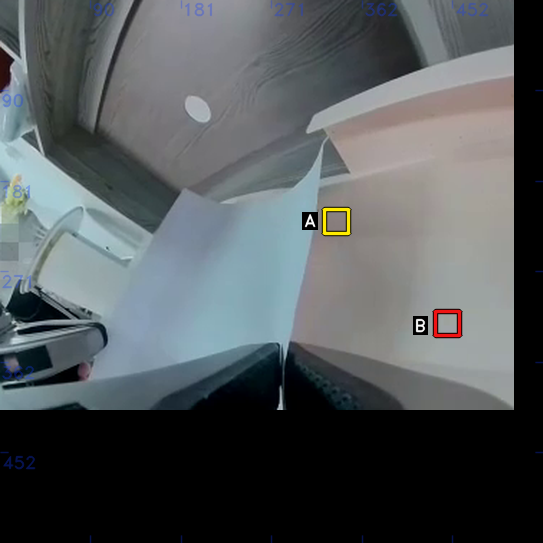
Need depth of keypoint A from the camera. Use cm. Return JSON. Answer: {"answer_cm": 13.9}
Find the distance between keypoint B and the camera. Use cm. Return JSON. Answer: {"answer_cm": 5.9}
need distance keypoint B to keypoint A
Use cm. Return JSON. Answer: {"answer_cm": 9.0}
